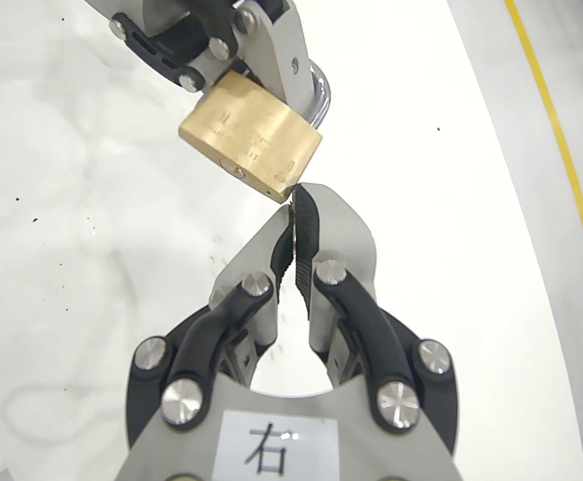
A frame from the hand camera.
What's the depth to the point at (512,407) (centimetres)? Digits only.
37.1

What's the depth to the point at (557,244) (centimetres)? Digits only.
149.6

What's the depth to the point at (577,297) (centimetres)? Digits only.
153.3

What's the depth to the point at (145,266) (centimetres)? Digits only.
24.8

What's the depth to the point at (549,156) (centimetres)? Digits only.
150.4

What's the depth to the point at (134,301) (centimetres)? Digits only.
24.7

